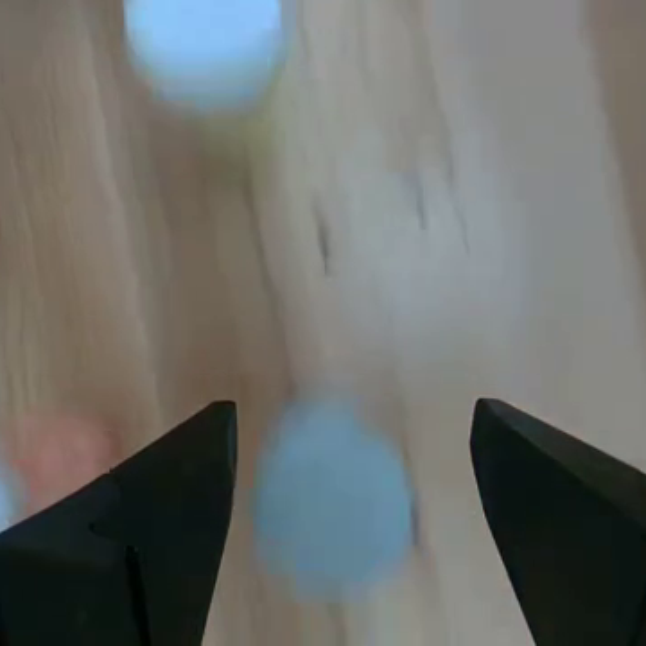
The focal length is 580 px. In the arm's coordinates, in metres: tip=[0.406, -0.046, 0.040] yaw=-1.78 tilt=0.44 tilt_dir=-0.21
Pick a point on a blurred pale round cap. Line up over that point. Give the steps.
Blurred pale round cap: pixel (332, 494)
Spot straight below the gripper: (357, 427)
Error right in the image ~ -0.005 m
Error up in the image ~ -0.011 m
Image right, in the arm's axes = (cos(yaw), sin(yaw)) = (cos(-1.78), sin(-1.78)) = (-0.208, -0.978)
Image up, in the arm's axes = (-sin(yaw), cos(yaw)) = (0.978, -0.208)
Move = error right * image right + error up * image up = -0.005 * (-0.208, -0.978) + (-0.011) * (0.978, -0.208) = (-0.010, 0.007) m
Target = tip + move = (0.406, -0.046) + (-0.010, 0.007) = (0.396, -0.039) m
Distance to move = sqrt((-0.010)**2 + 0.007**2) = 0.012 m
Lined up already (within 0.02 m)? 0.012 < 0.02, so yes
